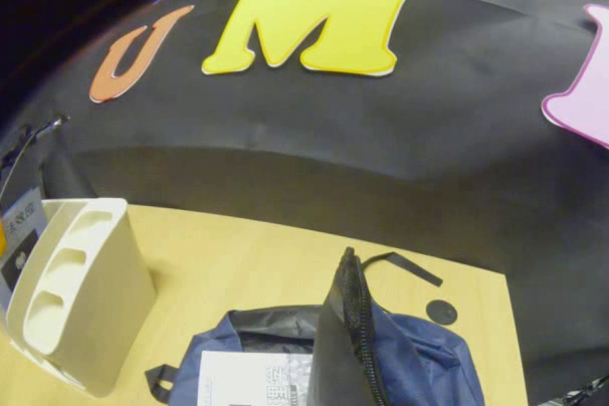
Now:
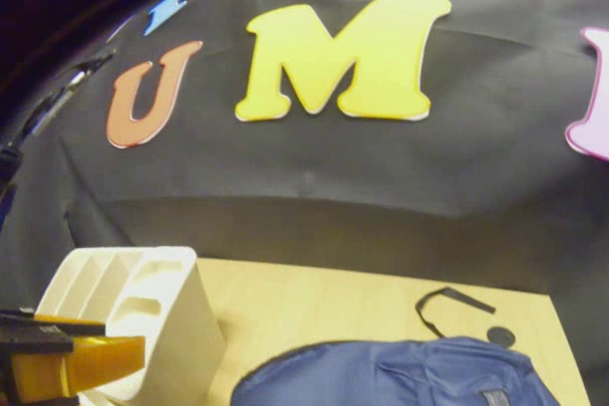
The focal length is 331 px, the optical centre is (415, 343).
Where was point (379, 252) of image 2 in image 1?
[325, 211]
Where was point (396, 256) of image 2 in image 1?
[342, 217]
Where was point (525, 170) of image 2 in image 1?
[491, 137]
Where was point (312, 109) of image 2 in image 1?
[274, 62]
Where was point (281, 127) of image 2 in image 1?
[242, 80]
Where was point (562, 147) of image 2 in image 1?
[536, 118]
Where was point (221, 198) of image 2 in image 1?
[178, 148]
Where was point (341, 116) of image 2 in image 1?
[302, 70]
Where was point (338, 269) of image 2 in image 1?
[282, 226]
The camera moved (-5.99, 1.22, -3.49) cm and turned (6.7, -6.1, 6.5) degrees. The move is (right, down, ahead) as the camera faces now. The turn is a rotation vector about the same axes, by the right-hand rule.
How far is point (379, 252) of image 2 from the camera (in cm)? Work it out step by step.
Match in image 1: (325, 211)
Lens distortion: too large to triangulate
Estimated depth ≈ 62.2 cm
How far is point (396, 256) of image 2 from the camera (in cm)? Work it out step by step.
Match in image 1: (342, 217)
Lens distortion: too large to triangulate
Estimated depth ≈ 62.9 cm
